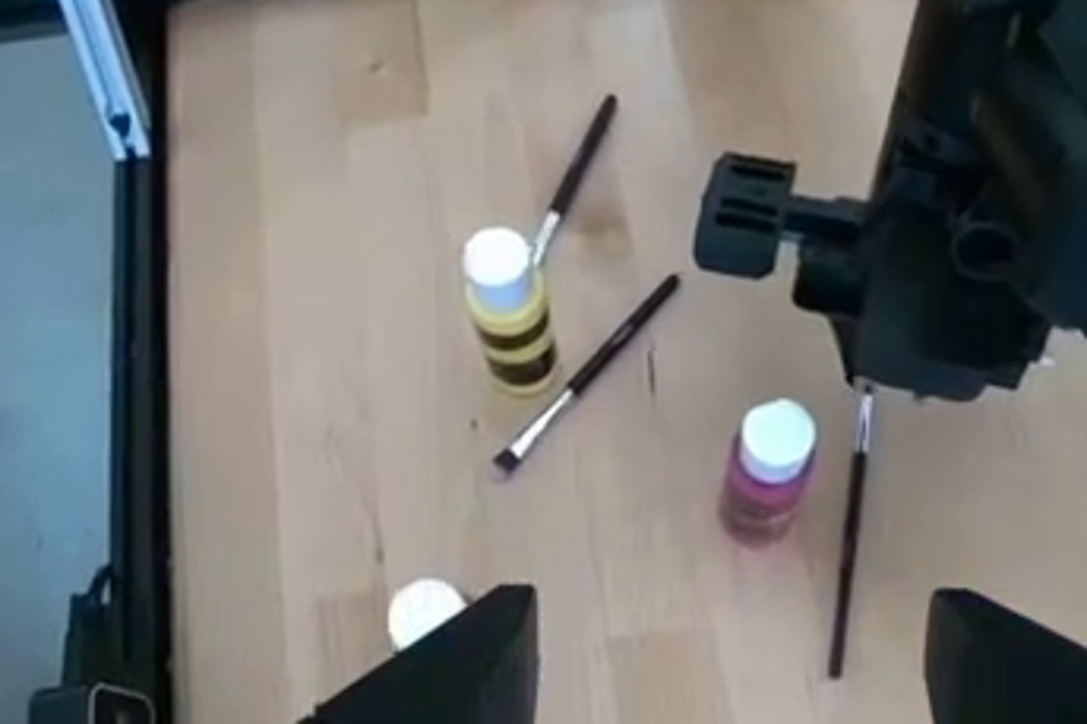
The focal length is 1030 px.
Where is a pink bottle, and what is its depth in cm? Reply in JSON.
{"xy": [782, 434], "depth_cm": 38.0}
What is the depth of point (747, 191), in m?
0.396
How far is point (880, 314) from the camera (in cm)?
34.2
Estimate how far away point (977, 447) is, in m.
0.483
